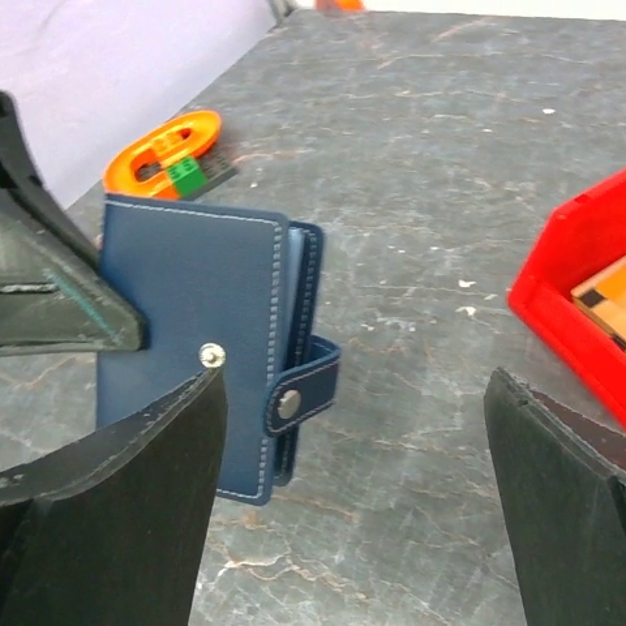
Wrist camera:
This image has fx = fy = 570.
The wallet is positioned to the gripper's left.
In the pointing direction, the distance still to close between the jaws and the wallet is 0.053 metres.
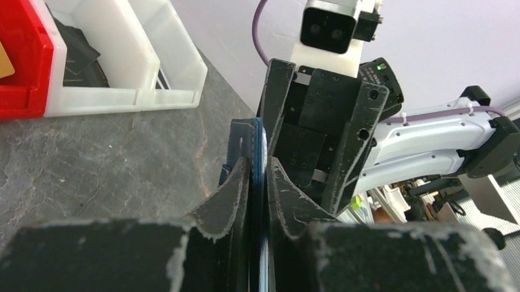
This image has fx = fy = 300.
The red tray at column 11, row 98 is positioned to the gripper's left.
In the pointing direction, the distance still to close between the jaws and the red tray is 0.095 metres.
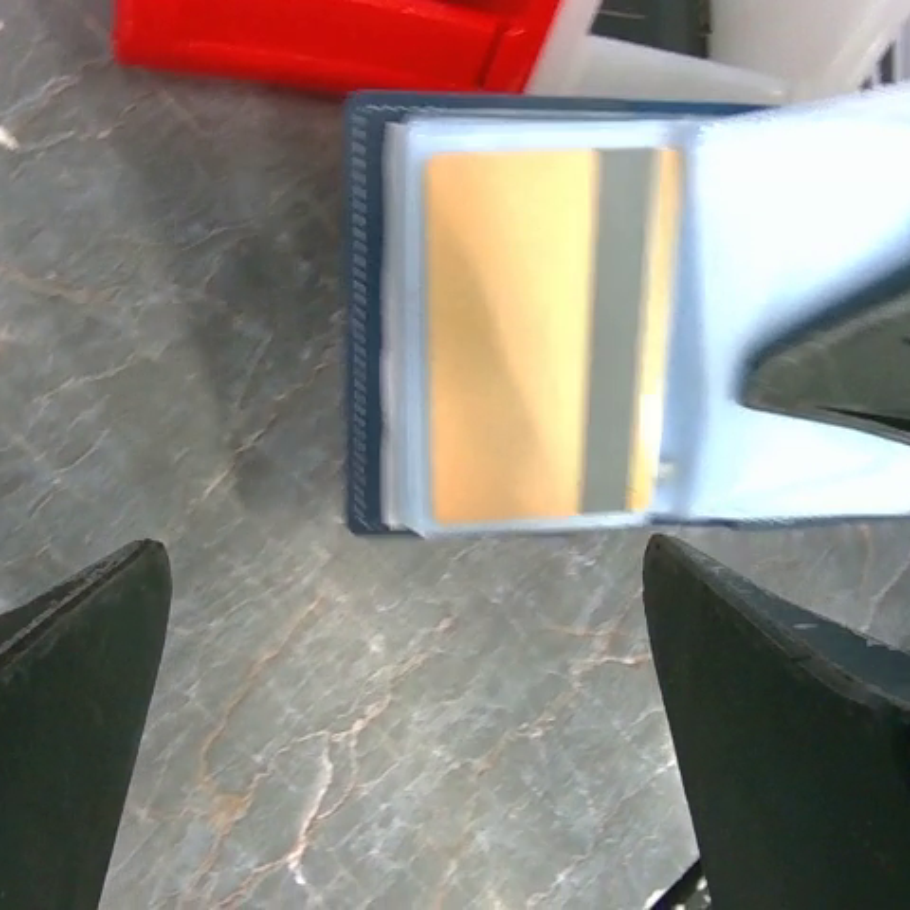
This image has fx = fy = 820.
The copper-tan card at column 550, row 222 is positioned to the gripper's right.
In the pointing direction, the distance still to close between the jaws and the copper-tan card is 0.065 metres.
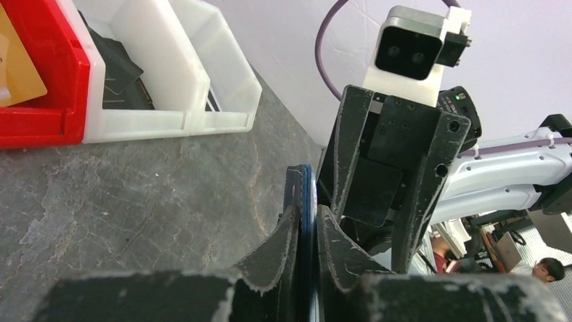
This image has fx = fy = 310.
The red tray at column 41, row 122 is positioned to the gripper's left.
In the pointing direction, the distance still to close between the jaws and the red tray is 0.094 metres.
